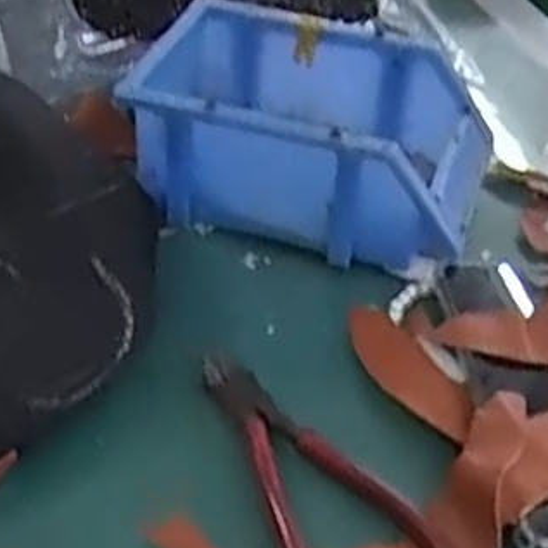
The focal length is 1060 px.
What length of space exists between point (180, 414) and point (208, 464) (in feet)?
0.084

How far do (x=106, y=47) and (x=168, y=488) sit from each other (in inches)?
12.81

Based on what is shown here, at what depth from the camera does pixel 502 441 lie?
42.4 cm

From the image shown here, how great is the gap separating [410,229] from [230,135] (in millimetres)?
101

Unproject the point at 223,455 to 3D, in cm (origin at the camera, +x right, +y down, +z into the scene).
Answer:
(-2.2, 8.0, 47.0)

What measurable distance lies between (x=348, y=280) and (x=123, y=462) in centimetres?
15.5

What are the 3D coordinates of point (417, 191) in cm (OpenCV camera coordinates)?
(7.0, -4.0, 51.2)

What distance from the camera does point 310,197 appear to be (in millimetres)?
527

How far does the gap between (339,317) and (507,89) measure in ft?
1.244

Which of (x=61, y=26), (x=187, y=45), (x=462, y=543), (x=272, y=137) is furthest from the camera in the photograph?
(x=61, y=26)

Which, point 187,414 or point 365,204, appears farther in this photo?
point 365,204

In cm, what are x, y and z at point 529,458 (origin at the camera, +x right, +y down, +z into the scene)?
(10.2, 7.4, 41.8)

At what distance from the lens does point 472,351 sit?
0.470 m

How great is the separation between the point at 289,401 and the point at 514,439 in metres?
0.134

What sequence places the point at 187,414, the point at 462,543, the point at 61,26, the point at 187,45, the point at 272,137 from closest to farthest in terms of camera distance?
the point at 462,543, the point at 187,414, the point at 272,137, the point at 187,45, the point at 61,26

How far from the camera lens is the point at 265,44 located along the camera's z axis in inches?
24.64

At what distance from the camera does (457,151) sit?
0.557 meters

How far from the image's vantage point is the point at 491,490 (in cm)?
40.7

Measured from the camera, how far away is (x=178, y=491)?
458 millimetres

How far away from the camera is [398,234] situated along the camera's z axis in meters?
0.533

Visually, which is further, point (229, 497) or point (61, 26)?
point (61, 26)

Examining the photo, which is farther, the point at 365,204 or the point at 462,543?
the point at 365,204

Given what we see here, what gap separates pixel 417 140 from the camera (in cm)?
60.6
